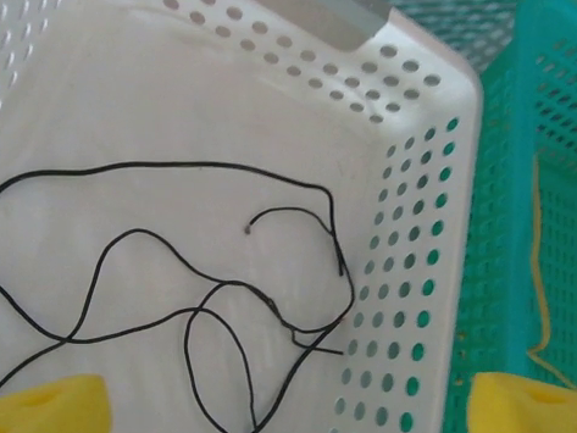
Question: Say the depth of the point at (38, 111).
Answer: Roughly 21.8 centimetres from the viewpoint.

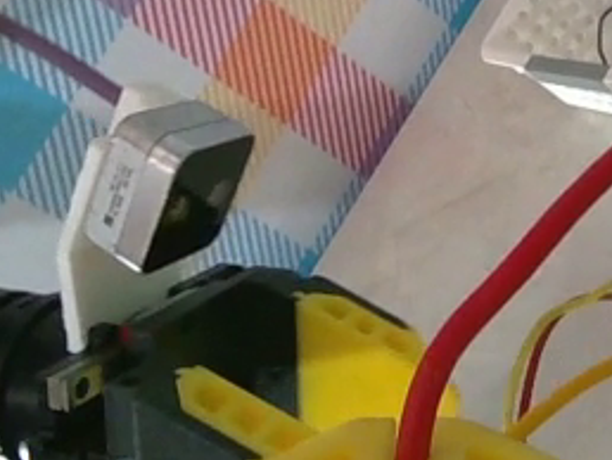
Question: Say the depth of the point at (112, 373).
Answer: Roughly 27.2 centimetres from the viewpoint.

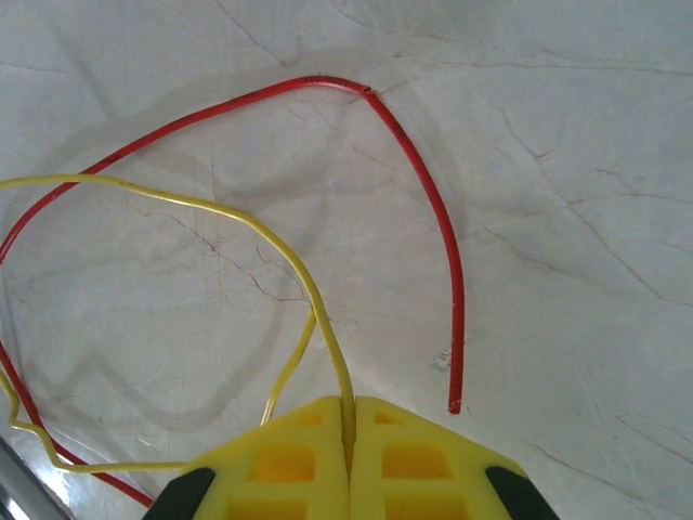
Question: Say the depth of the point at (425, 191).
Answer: Roughly 12.2 centimetres from the viewpoint.

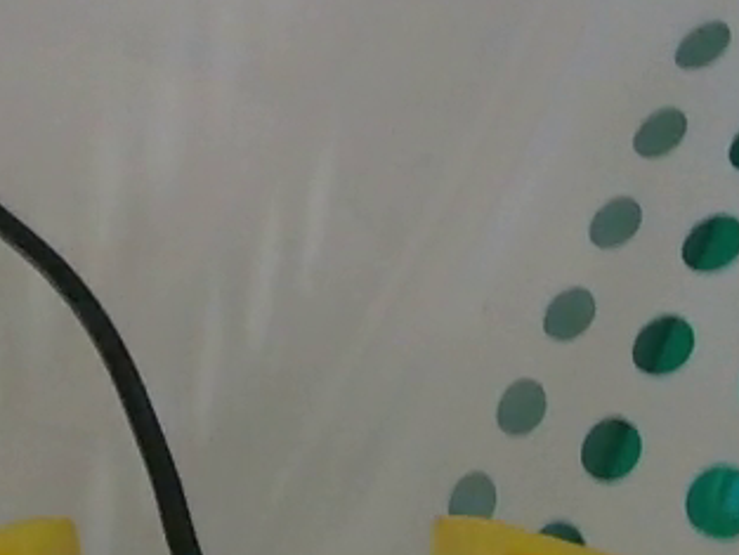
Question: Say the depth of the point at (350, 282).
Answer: Roughly 13.9 centimetres from the viewpoint.

